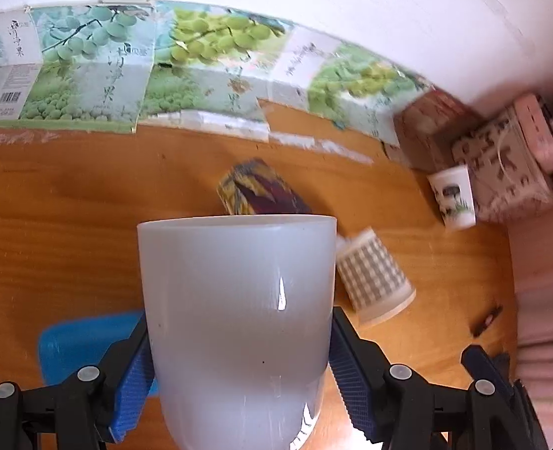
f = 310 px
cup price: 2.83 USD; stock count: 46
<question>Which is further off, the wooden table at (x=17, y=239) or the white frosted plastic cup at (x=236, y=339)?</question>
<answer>the wooden table</answer>
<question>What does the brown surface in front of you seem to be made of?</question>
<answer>It seems to be made of wood.</answer>
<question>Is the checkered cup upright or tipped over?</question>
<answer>Tipped over</answer>
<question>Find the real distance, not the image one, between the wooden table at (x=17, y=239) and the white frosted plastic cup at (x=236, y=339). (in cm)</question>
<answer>approx. 28.6 centimetres</answer>
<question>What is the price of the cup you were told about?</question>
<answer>The cup's price is 2.83 USD.</answer>
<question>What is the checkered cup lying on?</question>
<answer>A wooden surface</answer>
